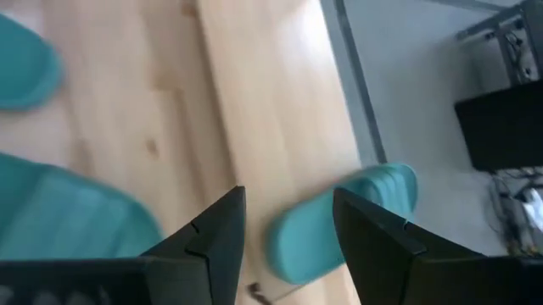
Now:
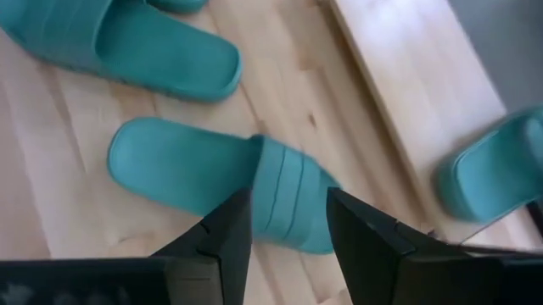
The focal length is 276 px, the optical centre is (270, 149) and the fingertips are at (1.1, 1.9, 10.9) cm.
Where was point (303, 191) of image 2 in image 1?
[94, 233]
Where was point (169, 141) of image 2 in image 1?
out of view
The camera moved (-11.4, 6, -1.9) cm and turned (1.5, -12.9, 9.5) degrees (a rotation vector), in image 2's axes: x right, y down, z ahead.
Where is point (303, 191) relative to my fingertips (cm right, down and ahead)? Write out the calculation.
In image 1: (94, 233)
Lens distortion: small
With the camera's turn undone = (94, 233) rotated by (-1.5, 12.9, -9.5) degrees = (185, 253)
Disparity in x = 185 - 303 = -118 px
Pixels from centre = 185 - 270 = -85 px
Depth = (focal length · move right - pixels from centre · move ahead) / disparity = (276 · (-11.4) - (-85) · (-1.9)) / (-118) = (-3146.4 - 161.5) / (-118) = -3307.9 / (-118) = 28.0 cm
Right of the camera = (x - centre x) · depth / focal length = (303 - 270) · 28.0 / 276 = 3.3 cm
Down from the camera = (y - centre y) · depth / focal length = (191 - 149) · 28.0 / 276 = 4.3 cm
From the fingertips = (right, down, depth) - fingertips = (3.3, 4.3, 28.0) - (1.1, 1.9, 10.9) = (2.2, 2.4, 17.1) cm
Would the fingertips close on that exact spot? no
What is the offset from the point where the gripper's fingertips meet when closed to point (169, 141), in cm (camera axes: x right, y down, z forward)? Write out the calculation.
In image 1: out of view, so can't triangulate
Estimated depth ≈ 27.2 cm
Right of the camera = (x - centre x) · depth / focal length = (169 - 270) · 27.2 / 276 = -10.0 cm
Down from the camera = (y - centre y) · depth / focal length = (141 - 149) · 27.2 / 276 = -0.8 cm
From the fingertips = (right, down, depth) - fingertips = (-10.0, -0.8, 27.2) - (1.1, 1.9, 10.9) = (-11.1, -2.7, 16.3) cm
Would the fingertips close on that exact spot? no
